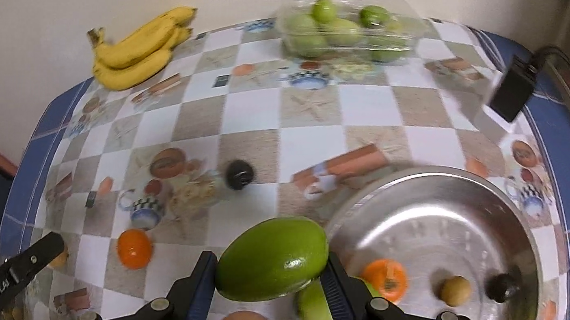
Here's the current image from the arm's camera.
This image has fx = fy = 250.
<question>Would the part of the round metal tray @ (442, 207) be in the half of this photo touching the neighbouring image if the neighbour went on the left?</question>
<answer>no</answer>
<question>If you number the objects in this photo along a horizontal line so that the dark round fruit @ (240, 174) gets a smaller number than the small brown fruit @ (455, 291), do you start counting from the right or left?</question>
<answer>left</answer>
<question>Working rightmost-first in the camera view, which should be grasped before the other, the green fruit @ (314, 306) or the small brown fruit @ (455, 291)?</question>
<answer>the small brown fruit</answer>
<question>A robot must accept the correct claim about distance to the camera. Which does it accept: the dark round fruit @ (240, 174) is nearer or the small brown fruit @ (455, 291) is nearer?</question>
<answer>the small brown fruit is nearer</answer>
